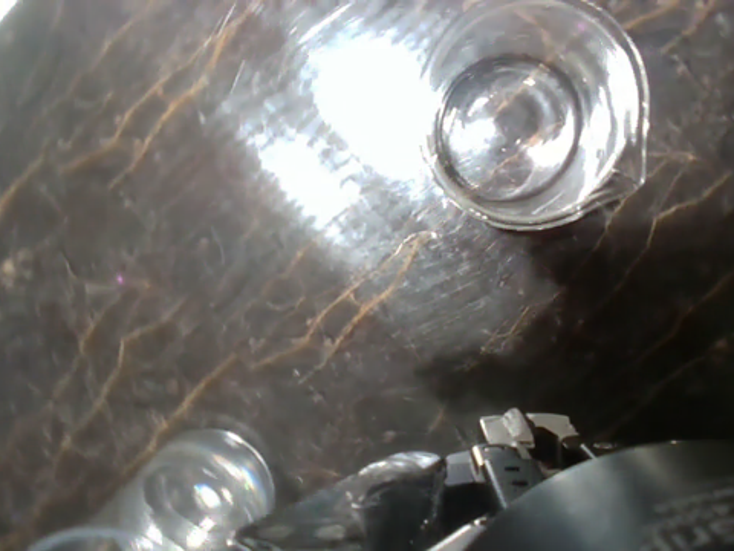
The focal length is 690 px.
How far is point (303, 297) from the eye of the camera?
38.3 centimetres

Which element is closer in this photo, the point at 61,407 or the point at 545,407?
the point at 545,407

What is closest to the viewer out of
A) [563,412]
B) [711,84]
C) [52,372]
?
[711,84]

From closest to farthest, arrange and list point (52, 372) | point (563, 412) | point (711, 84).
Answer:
point (711, 84) < point (563, 412) < point (52, 372)

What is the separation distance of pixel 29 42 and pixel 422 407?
28.8cm

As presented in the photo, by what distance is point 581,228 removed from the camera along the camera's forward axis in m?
0.361

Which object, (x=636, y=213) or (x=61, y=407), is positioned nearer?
(x=636, y=213)

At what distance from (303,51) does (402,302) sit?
142 millimetres

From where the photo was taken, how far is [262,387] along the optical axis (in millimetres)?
393

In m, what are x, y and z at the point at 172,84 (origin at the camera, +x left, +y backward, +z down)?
(0.103, -0.374, -0.101)

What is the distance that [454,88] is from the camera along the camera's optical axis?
358 millimetres

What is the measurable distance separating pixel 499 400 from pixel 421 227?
10.5 cm

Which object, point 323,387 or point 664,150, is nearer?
point 664,150

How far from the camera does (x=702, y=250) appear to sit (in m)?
0.355

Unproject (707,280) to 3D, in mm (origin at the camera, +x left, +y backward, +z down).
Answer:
(-179, -357, 3)

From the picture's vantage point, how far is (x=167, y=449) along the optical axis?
400 mm

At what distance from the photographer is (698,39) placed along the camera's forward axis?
0.340 meters

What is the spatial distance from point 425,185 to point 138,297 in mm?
171

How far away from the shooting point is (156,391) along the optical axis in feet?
1.315

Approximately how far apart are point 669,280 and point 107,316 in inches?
12.10

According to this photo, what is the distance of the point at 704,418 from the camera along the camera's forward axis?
1.206 feet

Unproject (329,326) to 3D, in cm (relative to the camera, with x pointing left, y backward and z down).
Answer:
(2.1, -38.4, 2.8)

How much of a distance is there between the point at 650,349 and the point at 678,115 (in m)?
0.123
